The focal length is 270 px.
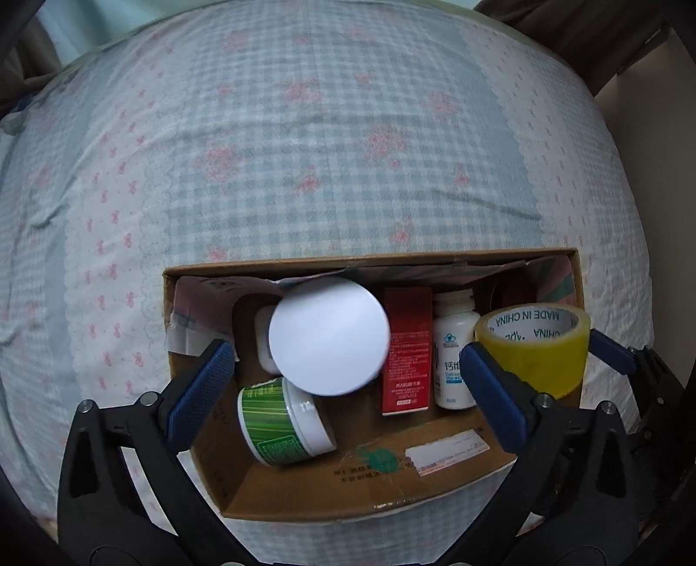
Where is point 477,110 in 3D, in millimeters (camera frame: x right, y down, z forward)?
(170, -206, 281)

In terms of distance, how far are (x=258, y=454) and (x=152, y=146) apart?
315 mm

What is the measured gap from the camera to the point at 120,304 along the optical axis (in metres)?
0.193

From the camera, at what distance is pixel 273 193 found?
0.231 m

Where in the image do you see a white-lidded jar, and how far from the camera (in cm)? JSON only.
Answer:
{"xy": [329, 335], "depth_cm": 14.4}

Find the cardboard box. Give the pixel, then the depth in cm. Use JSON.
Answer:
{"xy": [435, 488], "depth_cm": 13.1}

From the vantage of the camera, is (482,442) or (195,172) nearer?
(482,442)

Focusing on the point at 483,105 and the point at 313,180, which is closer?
the point at 313,180

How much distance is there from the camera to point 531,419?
5.6cm

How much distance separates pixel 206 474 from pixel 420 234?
0.263m

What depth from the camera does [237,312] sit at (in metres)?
0.207

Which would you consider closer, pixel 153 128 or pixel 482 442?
pixel 482 442

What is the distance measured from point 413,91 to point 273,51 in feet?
0.609

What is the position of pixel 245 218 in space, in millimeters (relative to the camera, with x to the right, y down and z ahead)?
(-92, -43, 225)

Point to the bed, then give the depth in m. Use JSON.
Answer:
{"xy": [305, 153], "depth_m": 0.240}

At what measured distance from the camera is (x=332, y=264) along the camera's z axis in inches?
5.46

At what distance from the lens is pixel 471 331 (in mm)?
199

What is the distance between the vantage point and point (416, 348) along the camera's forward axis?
197mm

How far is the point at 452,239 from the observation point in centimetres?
25.3

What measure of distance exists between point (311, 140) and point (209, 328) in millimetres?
194
